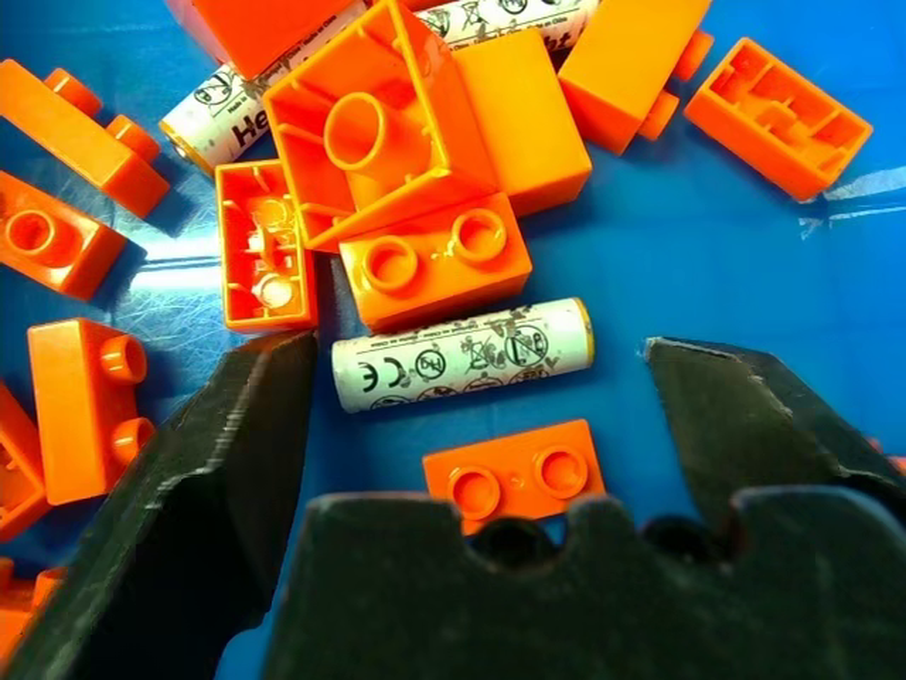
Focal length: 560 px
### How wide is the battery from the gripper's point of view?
About 1.2 cm.

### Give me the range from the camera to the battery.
About 9.5 cm.

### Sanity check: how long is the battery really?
About 4.5 cm.

